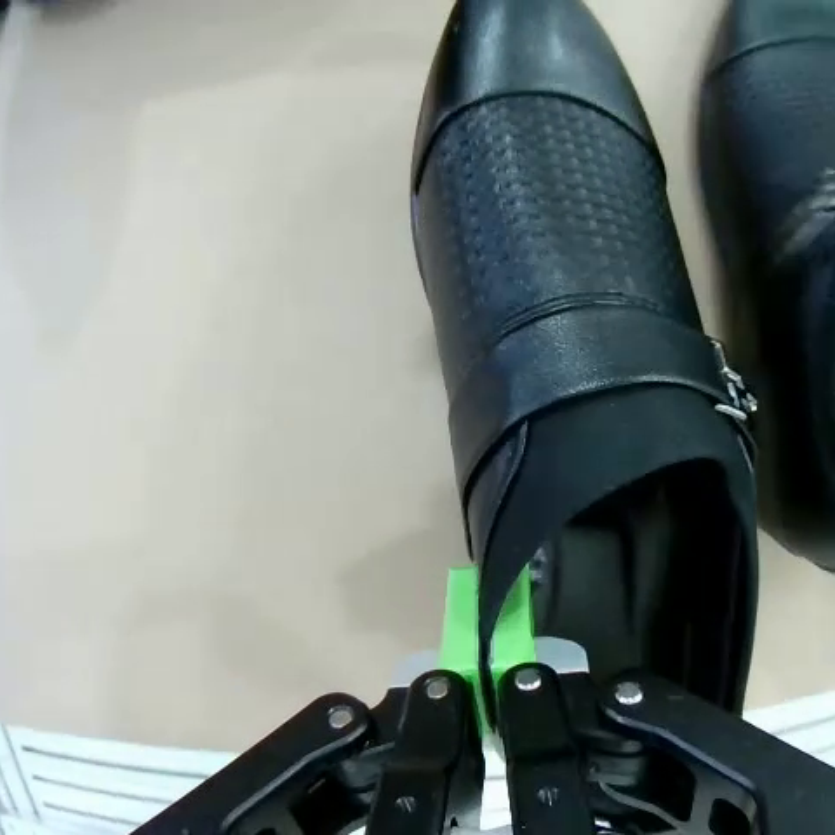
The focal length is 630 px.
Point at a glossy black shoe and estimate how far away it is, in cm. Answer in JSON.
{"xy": [601, 439], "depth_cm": 11.7}
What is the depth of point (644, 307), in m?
0.13
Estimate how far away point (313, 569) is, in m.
0.24
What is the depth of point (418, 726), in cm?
9.4
